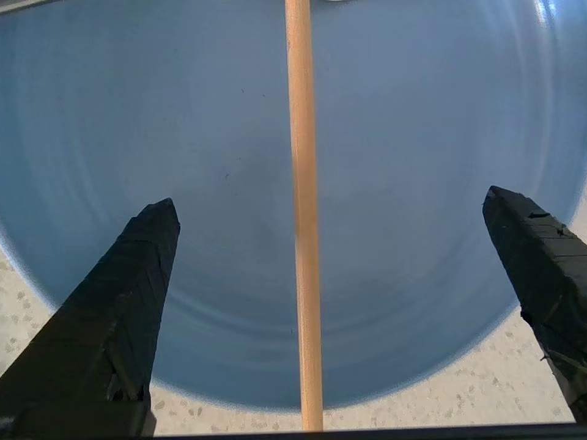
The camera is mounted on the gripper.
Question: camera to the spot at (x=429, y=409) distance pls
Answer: It's about 7.4 inches away.

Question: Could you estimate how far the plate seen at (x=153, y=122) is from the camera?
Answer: 5.6 inches, roughly.

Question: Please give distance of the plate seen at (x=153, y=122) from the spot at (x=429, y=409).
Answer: It comes to 7.0 inches.

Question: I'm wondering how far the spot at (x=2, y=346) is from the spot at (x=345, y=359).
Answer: roughly 5.2 inches

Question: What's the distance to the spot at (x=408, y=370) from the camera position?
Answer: It's roughly 6.0 inches from the lens.

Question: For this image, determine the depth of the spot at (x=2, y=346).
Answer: I'd estimate 6.0 inches.

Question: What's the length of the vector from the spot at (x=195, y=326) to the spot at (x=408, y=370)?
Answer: About 3.3 inches apart.

